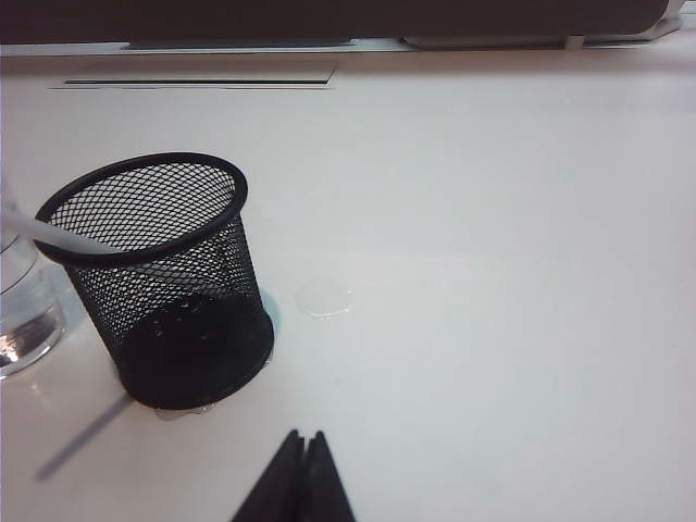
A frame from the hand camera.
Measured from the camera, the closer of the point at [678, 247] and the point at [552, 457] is the point at [552, 457].
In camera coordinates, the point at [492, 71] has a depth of 62.8 centimeters.
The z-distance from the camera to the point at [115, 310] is 21.2 centimeters.
